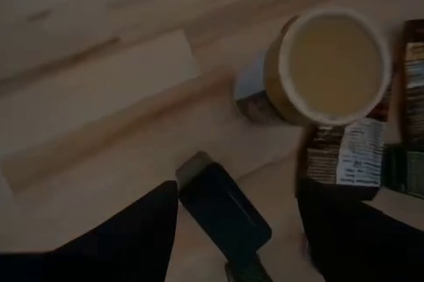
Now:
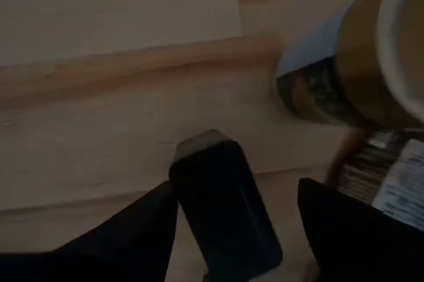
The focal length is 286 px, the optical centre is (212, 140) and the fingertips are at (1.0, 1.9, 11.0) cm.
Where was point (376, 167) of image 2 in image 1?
[330, 144]
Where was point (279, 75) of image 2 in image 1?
[236, 98]
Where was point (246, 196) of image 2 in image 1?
[233, 197]
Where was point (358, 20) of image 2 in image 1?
[270, 68]
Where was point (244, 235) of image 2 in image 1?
[239, 222]
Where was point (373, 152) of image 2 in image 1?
[324, 134]
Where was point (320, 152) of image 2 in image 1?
[285, 145]
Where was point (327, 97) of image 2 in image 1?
[271, 113]
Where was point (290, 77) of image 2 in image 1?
[244, 101]
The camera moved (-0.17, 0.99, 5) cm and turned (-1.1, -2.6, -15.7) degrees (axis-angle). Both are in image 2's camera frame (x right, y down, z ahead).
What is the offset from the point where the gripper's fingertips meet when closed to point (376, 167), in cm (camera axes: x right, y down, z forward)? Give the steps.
Same point in image 1: (330, 144)
Lens distortion: small
Without the rotation = (330, 144) rotated by (1.1, 2.6, 15.7) degrees = (340, 173)
Shift in x = 340 - 376 = -36 px
Pixels from centre = 340 - 212 = 128 px
Depth = (focal length · move right - pixels from centre · move ahead) / shift = (286 · (-0.17) - 128 · 5) / (-36) = (-48.62 - 640) / (-36) = -688.62 / (-36) = 19.1 cm
Right of the camera = (x - centre x) · depth / focal length = (376 - 212) · 19.1 / 286 = 11.0 cm
Down from the camera = (y - centre y) · depth / focal length = (167 - 140) · 19.1 / 286 = 1.8 cm
Offset = (right, down, depth) - fingertips = (11.0, 1.8, 19.1) - (1.0, 1.9, 11.0) = (10.0, -0.1, 8.1) cm
If I closed now, would that point be between the fingertips? no
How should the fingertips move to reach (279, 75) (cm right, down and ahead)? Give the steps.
Same point in image 1: (236, 98)
Lens distortion: small
Without the rotation = (236, 98) rotated by (1.1, 2.6, 15.7) degrees = (260, 102)
Shift in y = 102 - 75 = 27 px
Pixels from centre = 102 - 140 = -38 px
Depth = (focal length · move down - pixels from centre · move ahead) / shift = (286 · 0.99 - (-38) · 5) / 27 = (283.14 - (-190)) / 27 = 473.14 / 27 = 17.5 cm
Right of the camera = (x - centre x) · depth / focal length = (279 - 212) · 17.5 / 286 = 4.1 cm
Down from the camera = (y - centre y) · depth / focal length = (75 - 140) · 17.5 / 286 = -4.0 cm
Offset = (right, down, depth) - fingertips = (4.1, -4.0, 17.5) - (1.0, 1.9, 11.0) = (3.1, -5.9, 6.5) cm
If I closed now, would that point be between the fingertips? no
